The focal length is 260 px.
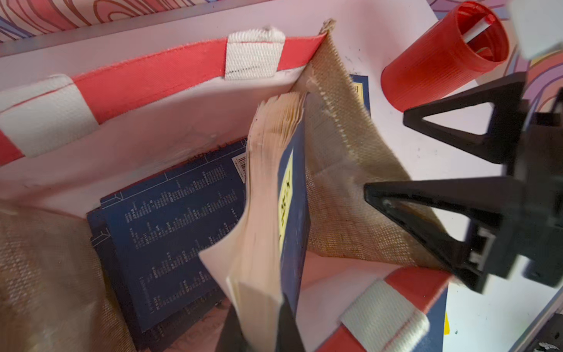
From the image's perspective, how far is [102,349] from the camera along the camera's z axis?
0.19 metres

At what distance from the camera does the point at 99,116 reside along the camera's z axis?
0.469 ft

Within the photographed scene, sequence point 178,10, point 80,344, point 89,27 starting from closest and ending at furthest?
1. point 80,344
2. point 89,27
3. point 178,10

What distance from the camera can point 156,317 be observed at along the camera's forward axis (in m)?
0.24

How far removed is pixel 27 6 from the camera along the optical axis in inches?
12.01

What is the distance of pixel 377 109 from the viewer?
20.17 inches

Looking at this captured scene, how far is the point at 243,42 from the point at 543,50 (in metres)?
0.15

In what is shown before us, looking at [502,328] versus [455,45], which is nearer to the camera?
[455,45]

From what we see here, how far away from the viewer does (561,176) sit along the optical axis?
0.444ft

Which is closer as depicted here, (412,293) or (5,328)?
(5,328)

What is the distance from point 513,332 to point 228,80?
625 millimetres

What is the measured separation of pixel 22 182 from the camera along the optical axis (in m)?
0.14

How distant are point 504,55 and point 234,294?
1.727 feet

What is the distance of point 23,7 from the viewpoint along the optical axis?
0.30m

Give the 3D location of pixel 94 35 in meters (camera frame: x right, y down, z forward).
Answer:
(-0.289, -0.202, 0.360)

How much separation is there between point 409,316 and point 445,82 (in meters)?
0.41

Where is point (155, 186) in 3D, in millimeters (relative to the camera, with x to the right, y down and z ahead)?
(-137, 11, 268)

